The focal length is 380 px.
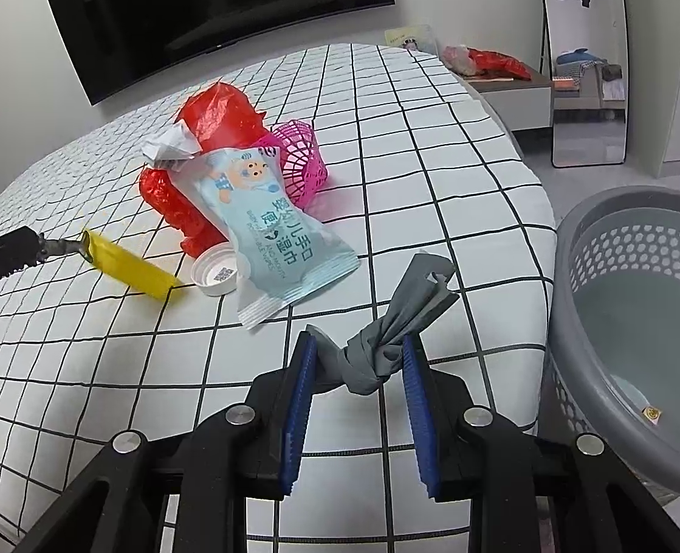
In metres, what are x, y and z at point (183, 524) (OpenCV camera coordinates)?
(-0.026, 0.041, 0.048)

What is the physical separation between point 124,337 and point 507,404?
235mm

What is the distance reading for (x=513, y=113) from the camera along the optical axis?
1.255m

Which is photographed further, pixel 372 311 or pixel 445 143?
pixel 445 143

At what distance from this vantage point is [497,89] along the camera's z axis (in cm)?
118.9

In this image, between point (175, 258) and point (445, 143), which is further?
point (445, 143)

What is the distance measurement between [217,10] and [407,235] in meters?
1.438

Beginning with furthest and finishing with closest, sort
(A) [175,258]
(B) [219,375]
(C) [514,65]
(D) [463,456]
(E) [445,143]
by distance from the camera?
(C) [514,65], (E) [445,143], (A) [175,258], (B) [219,375], (D) [463,456]

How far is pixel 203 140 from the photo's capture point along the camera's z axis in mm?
221

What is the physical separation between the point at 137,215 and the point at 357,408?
30.4 centimetres

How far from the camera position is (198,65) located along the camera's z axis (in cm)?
132.1

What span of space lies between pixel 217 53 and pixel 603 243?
154.7 centimetres

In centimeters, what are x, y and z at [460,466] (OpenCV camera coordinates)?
(2.4, 3.9, 6.6)

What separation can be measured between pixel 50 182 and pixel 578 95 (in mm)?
1800

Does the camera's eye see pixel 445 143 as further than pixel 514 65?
No

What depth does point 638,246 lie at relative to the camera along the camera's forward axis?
0.893 ft

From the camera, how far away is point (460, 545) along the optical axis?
0.109 m

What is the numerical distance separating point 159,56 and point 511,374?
1666 millimetres

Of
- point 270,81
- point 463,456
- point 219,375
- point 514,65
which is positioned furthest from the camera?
point 514,65

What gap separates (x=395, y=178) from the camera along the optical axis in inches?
10.70

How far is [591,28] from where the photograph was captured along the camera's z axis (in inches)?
39.35

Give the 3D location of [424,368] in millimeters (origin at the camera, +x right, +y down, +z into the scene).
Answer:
(23, 25, 98)

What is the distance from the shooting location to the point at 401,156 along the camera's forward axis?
29.2cm
